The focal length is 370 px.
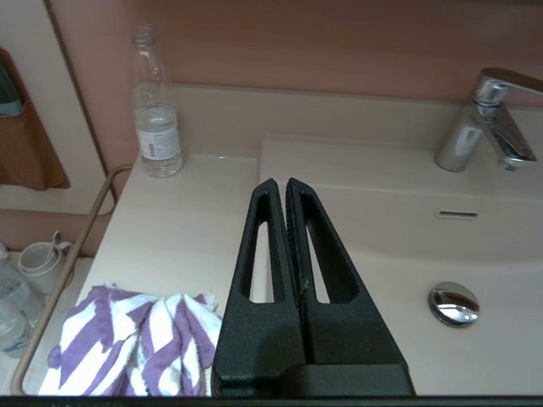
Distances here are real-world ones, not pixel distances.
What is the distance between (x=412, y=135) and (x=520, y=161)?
0.204 m

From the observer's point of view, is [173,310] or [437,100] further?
[437,100]

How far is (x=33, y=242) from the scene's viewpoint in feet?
3.073

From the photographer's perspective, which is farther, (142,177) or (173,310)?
(142,177)

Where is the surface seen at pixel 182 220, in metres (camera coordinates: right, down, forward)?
(-0.138, 0.026, 0.557)

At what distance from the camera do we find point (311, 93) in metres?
0.581

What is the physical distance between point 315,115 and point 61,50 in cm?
39.2

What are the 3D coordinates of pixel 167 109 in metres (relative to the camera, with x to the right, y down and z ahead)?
(-0.158, -0.141, 0.546)

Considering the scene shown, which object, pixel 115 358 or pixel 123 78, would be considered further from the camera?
pixel 123 78

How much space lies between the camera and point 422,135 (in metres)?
0.618

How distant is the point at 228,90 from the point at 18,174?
1.478 feet

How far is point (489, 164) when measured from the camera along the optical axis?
611 mm

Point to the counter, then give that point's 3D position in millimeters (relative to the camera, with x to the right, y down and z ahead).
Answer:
[169,226], at (-154, 34, 546)

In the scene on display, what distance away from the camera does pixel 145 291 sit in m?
0.467

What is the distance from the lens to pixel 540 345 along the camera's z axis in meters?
0.521

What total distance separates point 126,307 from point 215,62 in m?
0.371

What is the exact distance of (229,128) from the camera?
24.50 inches

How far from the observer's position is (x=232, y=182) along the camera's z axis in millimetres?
624

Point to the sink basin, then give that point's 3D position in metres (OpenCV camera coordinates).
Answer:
(509, 339), at (0.329, 0.189, 0.527)
